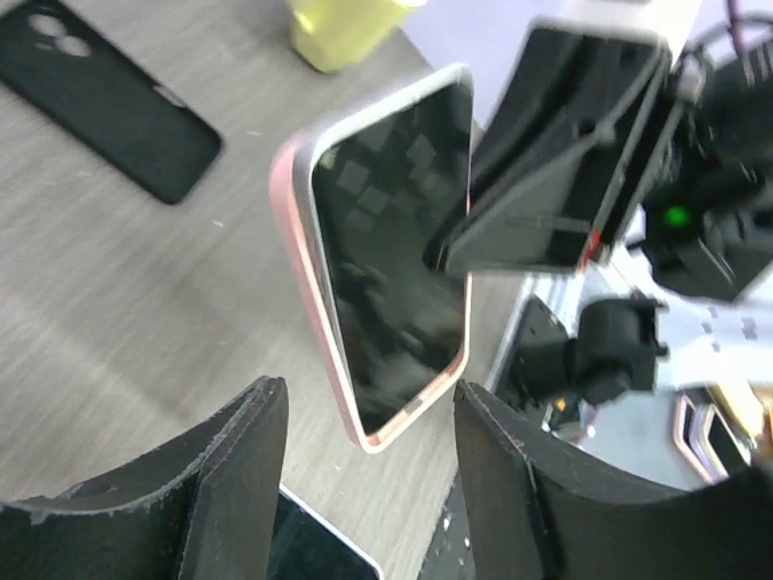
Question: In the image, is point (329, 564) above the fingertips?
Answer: no

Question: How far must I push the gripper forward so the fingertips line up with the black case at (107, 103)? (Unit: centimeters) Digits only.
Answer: 26.5

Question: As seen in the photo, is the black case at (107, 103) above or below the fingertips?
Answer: above

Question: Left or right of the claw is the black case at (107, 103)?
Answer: left

